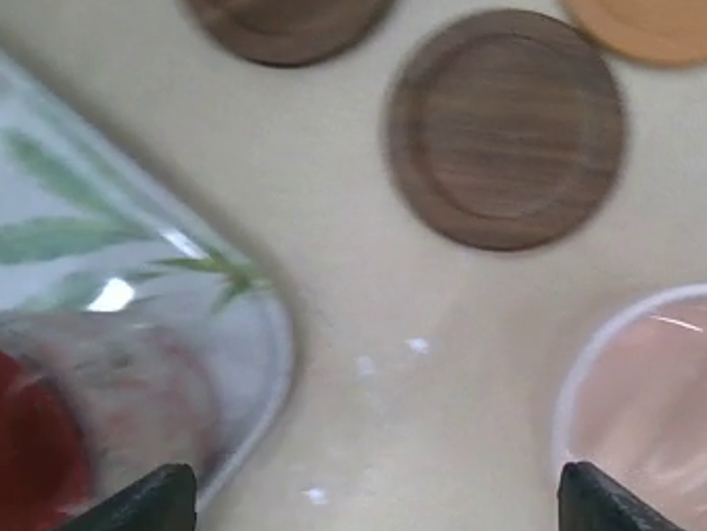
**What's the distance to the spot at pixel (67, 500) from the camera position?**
Approximately 19.9 centimetres.

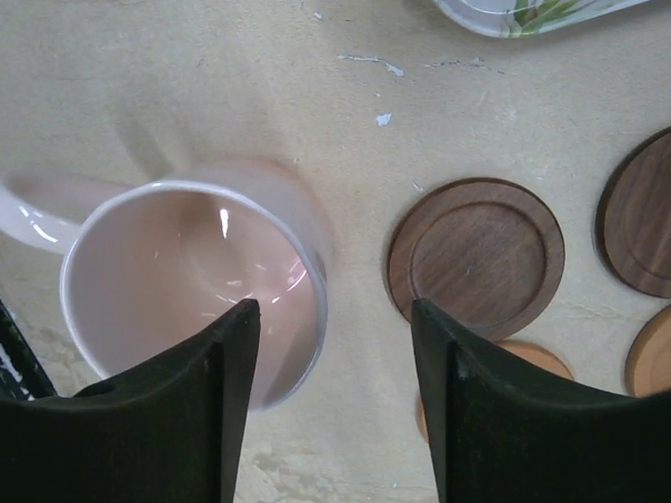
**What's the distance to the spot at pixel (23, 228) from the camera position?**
Approximately 14.6 centimetres.

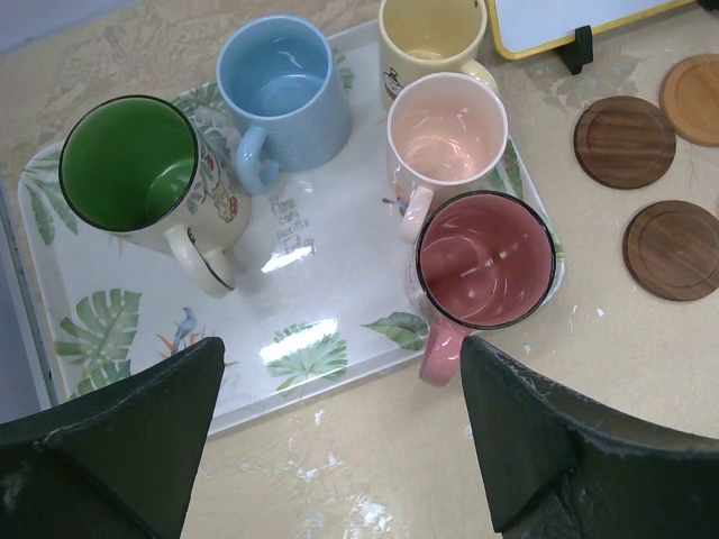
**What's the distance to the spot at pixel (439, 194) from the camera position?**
Approximately 32.0 centimetres.

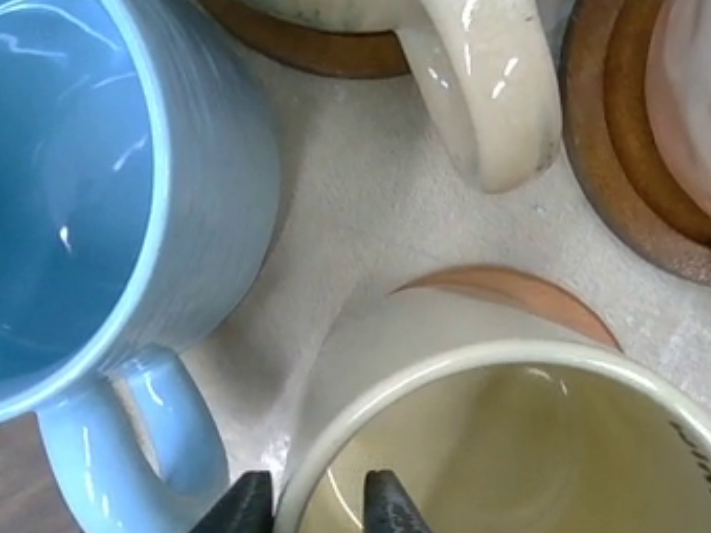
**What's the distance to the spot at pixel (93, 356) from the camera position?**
Approximately 13.5 centimetres.

